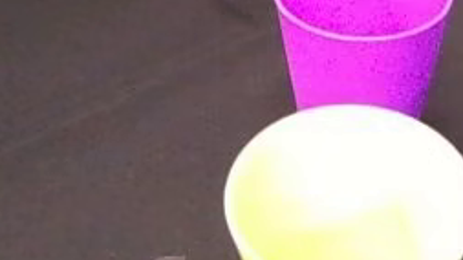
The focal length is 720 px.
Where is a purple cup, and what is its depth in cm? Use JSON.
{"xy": [361, 6], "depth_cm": 29.8}
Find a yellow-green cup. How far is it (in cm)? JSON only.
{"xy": [348, 198], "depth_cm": 21.5}
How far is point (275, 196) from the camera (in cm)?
20.3
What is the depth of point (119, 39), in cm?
37.2
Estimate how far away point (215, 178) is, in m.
0.30
